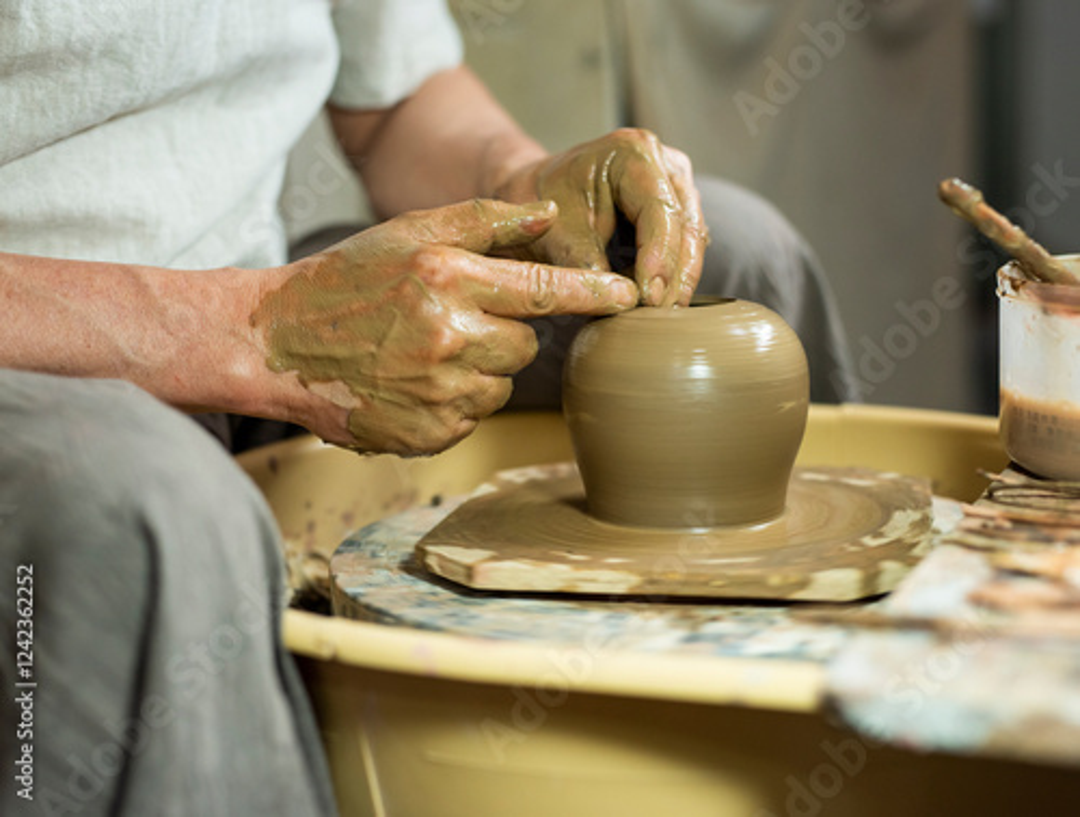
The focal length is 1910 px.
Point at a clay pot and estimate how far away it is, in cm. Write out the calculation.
Pixel: (687, 413)
Edge pixels: (573, 442), (808, 385)
Size in the image = √((808 − 573)² + (442 − 385)²) = 242 px
Real size ≈ 12.5 cm
Distance from the camera = focal length × real size / size in the image = 1910 × 12.5 / 242 = 98.7 cm
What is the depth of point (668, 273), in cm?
104.7
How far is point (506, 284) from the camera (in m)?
0.970
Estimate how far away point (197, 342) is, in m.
0.953
